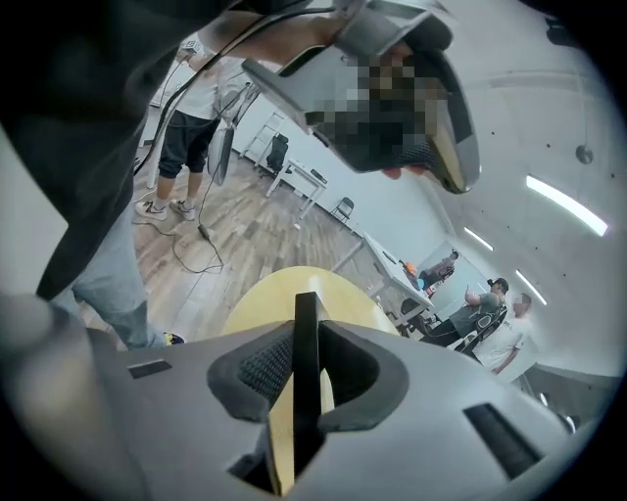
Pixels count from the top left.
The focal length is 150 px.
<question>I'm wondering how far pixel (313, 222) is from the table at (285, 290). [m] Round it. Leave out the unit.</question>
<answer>2.9</answer>
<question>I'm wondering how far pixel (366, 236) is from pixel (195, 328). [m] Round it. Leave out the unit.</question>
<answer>1.4</answer>
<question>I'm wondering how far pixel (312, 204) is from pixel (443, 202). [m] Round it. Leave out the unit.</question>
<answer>4.5</answer>
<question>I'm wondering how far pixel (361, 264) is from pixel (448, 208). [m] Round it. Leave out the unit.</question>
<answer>4.1</answer>
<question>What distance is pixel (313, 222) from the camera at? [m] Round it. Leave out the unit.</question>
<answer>3.2</answer>
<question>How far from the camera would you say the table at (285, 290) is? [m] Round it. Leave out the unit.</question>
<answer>0.3</answer>
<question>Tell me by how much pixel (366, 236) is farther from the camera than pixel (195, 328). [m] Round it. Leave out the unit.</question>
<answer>0.6</answer>
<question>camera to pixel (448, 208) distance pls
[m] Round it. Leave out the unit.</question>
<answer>3.9</answer>
